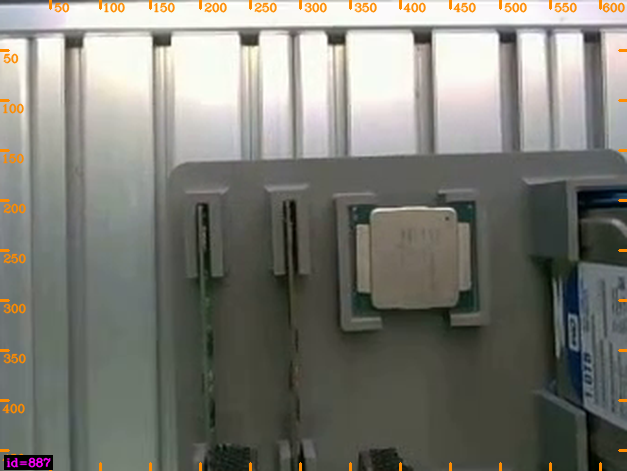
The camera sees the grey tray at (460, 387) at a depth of 32.8 centimetres.
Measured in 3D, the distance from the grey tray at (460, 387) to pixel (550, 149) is 11.6 centimetres.
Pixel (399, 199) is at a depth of 32.5 centimetres.
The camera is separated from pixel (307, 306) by 32.1 centimetres.
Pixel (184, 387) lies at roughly 32.1 centimetres from the camera.
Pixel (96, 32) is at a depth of 32.2 centimetres.
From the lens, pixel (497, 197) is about 32.9 centimetres away.
